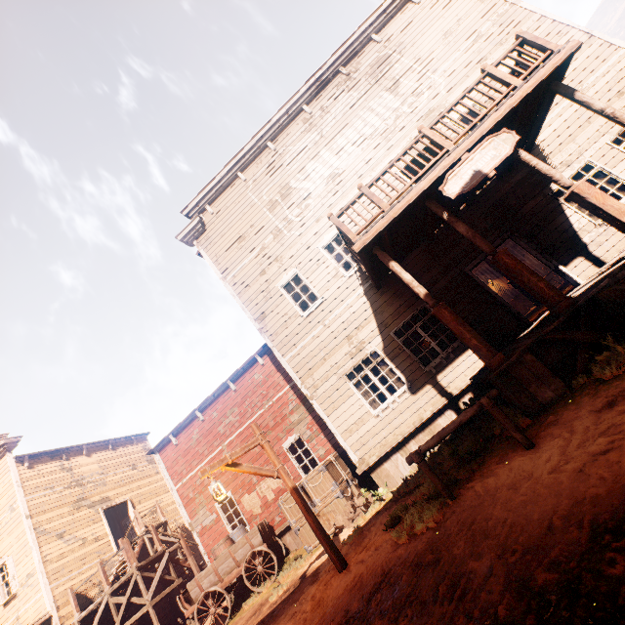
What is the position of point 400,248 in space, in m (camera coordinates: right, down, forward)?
(2.58, -1.87, 9.12)

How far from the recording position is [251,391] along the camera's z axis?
1398 centimetres

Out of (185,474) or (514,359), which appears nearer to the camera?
(514,359)

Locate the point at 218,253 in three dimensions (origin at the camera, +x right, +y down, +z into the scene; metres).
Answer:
(-3.77, -2.37, 12.52)

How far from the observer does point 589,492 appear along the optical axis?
9.52 feet

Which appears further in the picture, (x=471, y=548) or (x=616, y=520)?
(x=471, y=548)

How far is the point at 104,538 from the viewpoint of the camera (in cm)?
1596

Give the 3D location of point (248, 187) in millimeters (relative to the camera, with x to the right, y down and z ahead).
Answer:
(-2600, -5061, 12703)

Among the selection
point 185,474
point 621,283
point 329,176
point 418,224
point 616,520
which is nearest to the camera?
point 616,520

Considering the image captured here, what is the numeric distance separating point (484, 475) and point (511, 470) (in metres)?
0.66

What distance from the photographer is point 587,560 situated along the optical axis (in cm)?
234

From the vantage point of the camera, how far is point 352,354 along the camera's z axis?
32.4ft

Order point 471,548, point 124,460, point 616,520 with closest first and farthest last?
1. point 616,520
2. point 471,548
3. point 124,460

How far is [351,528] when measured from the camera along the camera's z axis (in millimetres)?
8672

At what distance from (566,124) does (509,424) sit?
9.60 m

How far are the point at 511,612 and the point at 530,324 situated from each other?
7.60 metres

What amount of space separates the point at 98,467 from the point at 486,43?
88.8ft

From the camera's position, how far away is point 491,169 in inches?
253

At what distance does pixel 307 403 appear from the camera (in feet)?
42.7

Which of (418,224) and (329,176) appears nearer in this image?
(418,224)

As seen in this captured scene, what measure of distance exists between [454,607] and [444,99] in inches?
516

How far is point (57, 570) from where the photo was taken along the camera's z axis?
13.7 meters

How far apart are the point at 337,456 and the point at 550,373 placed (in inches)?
323
